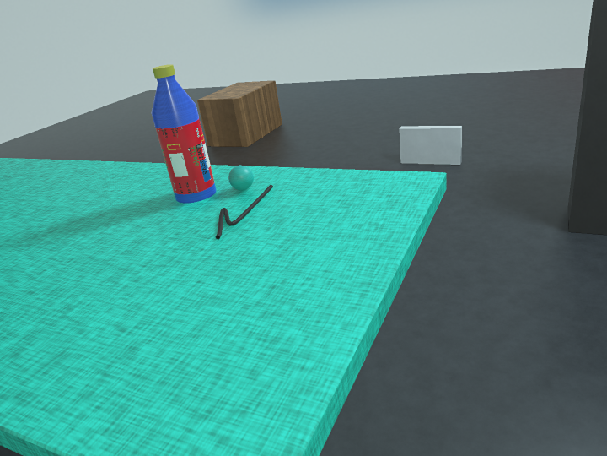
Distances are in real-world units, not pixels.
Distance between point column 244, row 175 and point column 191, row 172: 8.0 cm
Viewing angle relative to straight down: 63 degrees
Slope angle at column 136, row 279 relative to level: 0 degrees
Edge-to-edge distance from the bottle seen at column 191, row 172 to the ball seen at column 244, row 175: 2.6 cm
